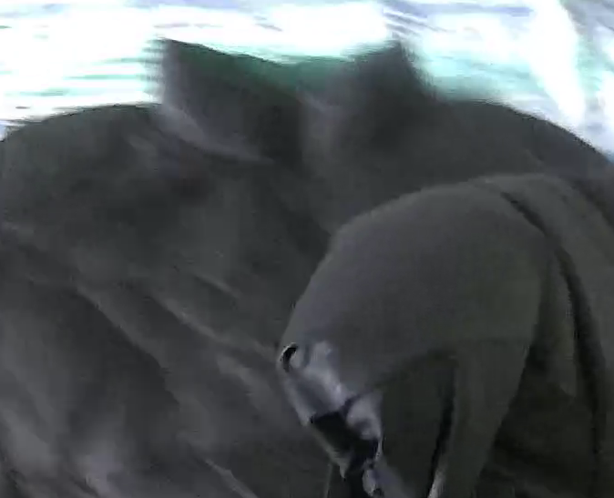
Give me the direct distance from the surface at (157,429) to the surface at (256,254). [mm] about 104 millimeters
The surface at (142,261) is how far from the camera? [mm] about 266 millimeters
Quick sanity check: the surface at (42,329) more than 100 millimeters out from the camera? yes
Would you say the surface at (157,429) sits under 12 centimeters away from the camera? no
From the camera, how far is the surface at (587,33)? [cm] about 57 centimeters
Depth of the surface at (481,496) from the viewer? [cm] about 8 centimeters
